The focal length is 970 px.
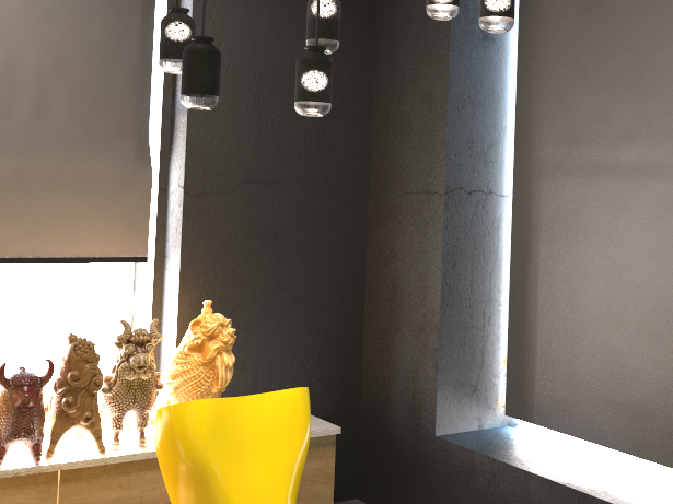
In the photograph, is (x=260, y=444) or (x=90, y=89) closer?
(x=260, y=444)

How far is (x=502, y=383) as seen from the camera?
5.15 m

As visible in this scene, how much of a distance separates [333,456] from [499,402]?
0.91 m

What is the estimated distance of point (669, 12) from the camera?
4.15 meters

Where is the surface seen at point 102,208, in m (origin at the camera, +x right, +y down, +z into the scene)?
(-1.16, -0.22, 4.87)

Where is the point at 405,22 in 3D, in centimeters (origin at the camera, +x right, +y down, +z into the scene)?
(37, -124, 513)

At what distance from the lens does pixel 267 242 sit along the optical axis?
512 cm

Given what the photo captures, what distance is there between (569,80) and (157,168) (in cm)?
215

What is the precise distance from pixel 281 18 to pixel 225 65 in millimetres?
420

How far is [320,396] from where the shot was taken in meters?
5.37

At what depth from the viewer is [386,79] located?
528 centimetres

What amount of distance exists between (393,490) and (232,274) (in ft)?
4.67

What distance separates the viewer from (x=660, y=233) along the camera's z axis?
4232 millimetres

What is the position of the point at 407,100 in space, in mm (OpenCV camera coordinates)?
(379, -812, 5117)

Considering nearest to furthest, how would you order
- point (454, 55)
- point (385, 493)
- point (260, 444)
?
1. point (260, 444)
2. point (454, 55)
3. point (385, 493)

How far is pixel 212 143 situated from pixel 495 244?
5.09ft

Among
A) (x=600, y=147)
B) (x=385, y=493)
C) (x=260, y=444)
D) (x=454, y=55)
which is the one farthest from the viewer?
(x=385, y=493)

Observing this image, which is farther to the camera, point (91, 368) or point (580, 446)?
point (580, 446)

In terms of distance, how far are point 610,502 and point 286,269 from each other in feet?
6.74

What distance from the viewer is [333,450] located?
4.97 metres

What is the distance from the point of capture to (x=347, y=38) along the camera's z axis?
5.28 meters

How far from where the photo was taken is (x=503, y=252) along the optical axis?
509 centimetres
